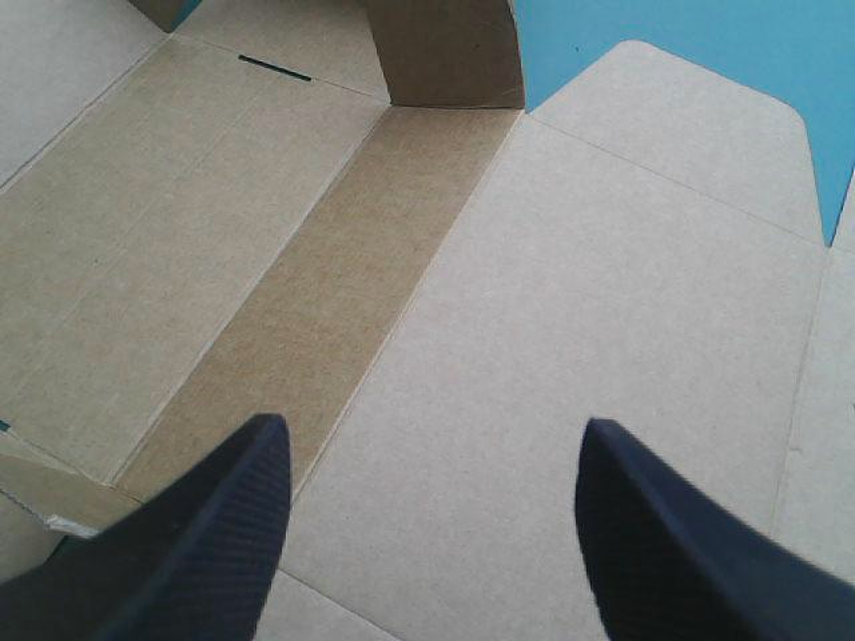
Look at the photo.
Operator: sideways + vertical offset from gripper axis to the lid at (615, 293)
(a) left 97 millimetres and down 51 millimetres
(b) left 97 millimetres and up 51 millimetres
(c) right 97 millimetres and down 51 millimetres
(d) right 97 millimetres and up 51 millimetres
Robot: (c)
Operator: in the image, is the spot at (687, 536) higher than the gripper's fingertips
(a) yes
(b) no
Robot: (b)
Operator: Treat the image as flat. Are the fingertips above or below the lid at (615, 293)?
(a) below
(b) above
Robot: (a)
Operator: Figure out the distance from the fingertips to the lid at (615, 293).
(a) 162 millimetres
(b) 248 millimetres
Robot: (b)
